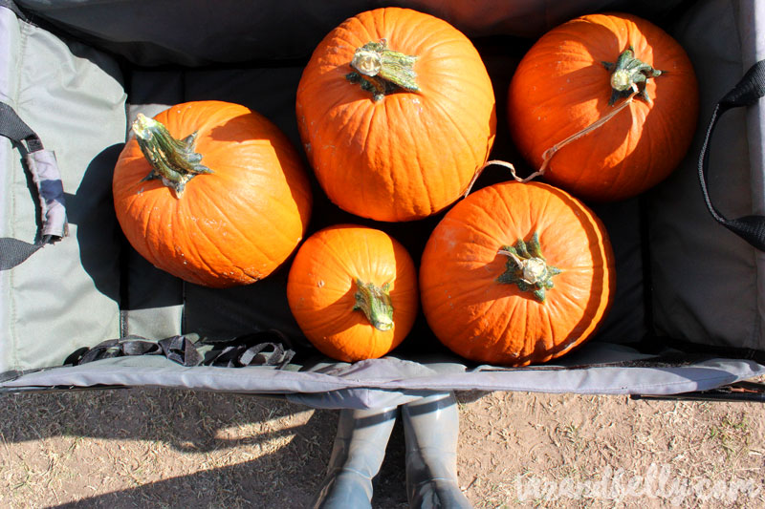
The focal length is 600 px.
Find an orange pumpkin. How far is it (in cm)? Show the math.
Pixel: (396, 115)
Edge pixels: (394, 220), (396, 8)
Apparent size = √((396 − 394)² + (220 − 8)²) = 212 px
Actual size ≈ 27.7 cm
Distance = focal length × actual size / apparent size = 600 × 27.7 / 212 = 78.4 cm
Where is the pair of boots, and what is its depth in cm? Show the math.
Pixel: (421, 455)
Edge pixels: (327, 473), (455, 440)
Apparent size = √((455 − 327)² + (473 − 440)²) = 132 px
Actual size ≈ 22.0 cm
Distance = focal length × actual size / apparent size = 600 × 22.0 / 132 = 100.0 cm
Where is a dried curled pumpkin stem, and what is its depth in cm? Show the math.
Pixel: (167, 154)
Edge pixels: (136, 118), (190, 179)
Apparent size = √((190 − 136)² + (179 − 118)²) = 81 px
Actual size ≈ 10.5 cm
Distance = focal length × actual size / apparent size = 600 × 10.5 / 81 = 77.8 cm
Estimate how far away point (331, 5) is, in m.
0.89
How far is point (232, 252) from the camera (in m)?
0.84
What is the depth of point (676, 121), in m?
0.80
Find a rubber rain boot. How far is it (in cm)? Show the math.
Pixel: (432, 453)
Edge pixels: (429, 396), (436, 507)
Apparent size = √((436 − 429)² + (507 − 396)²) = 111 px
Actual size ≈ 18.6 cm
Distance = focal length × actual size / apparent size = 600 × 18.6 / 111 = 100.5 cm
